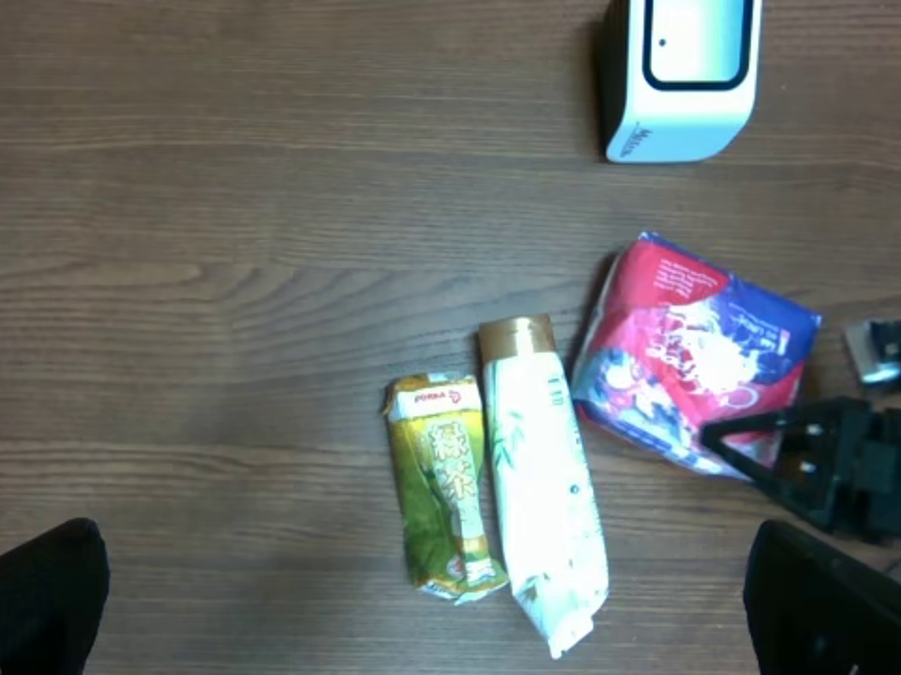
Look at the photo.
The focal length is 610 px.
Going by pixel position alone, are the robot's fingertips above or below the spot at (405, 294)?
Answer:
below
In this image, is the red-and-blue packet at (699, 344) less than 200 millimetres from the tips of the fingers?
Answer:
no
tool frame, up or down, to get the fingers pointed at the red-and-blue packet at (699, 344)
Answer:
down
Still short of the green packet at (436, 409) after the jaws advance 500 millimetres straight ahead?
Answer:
no
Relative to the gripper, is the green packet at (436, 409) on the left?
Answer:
no
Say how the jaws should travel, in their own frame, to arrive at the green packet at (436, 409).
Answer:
right 13 millimetres, down 130 millimetres, forward 245 millimetres
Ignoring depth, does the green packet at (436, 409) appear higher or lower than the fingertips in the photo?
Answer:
higher
